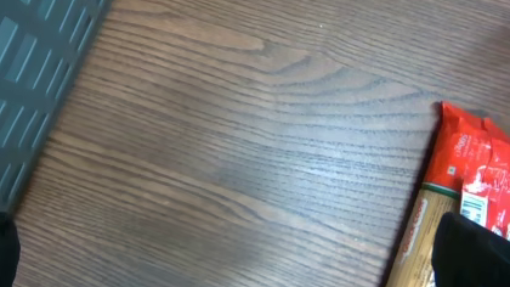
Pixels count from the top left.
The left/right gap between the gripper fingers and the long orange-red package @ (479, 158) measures 181 millimeters right.
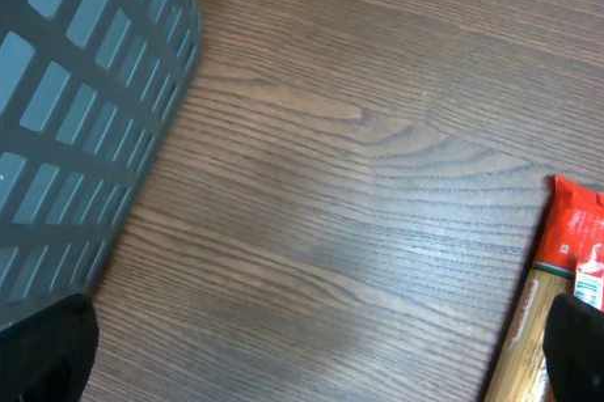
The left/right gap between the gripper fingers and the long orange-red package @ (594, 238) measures 181 millimeters right.
